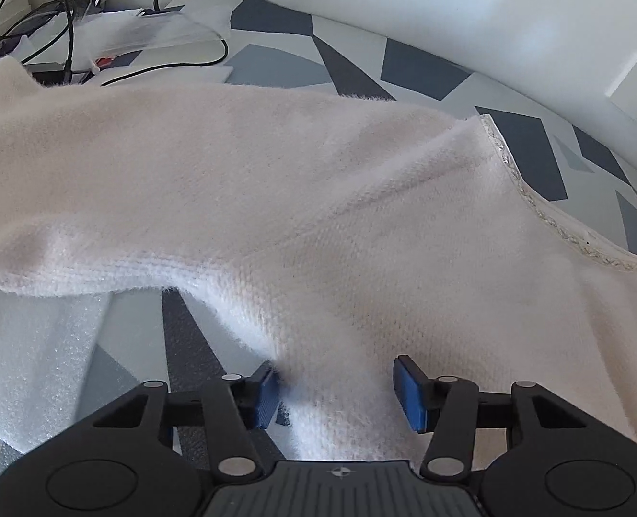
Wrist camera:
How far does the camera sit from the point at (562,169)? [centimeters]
About 29.8 centimeters
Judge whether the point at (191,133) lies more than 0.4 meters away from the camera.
No
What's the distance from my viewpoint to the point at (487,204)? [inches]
About 8.5 inches
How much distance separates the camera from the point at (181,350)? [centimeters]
About 16.0 centimeters
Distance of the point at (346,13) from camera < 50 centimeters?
Yes
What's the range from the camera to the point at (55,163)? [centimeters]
About 18.5 centimeters
